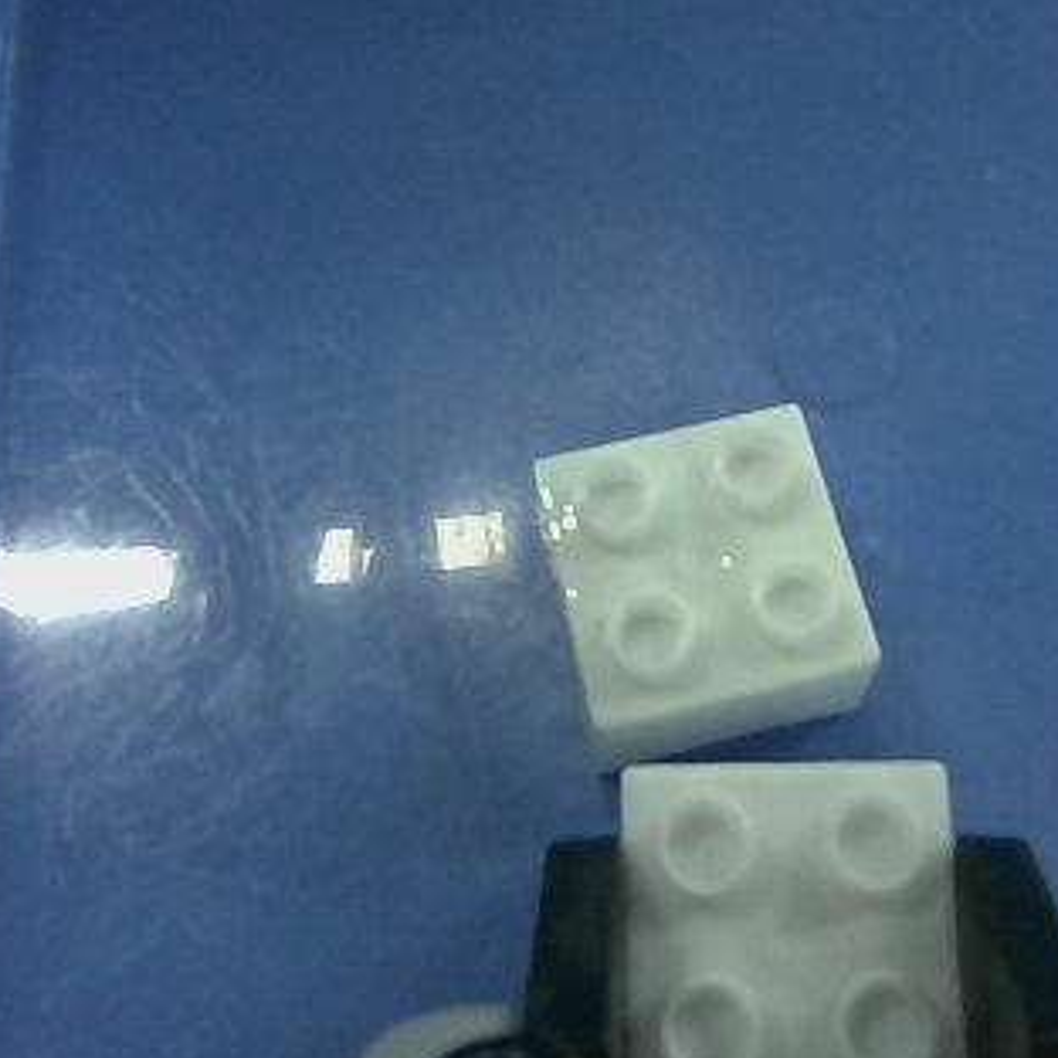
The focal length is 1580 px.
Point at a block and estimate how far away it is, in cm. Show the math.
Location: (720, 625)
Endpoints: (674, 428), (742, 729)
Size in the image = √((742 - 674)² + (729 - 428)²) = 309 px
True size ≈ 3.5 cm
Distance = focal length × true size / size in the image = 1580 × 3.5 / 309 = 17.9 cm
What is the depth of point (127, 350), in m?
0.206
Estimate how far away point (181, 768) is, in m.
0.181
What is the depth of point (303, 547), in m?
0.194
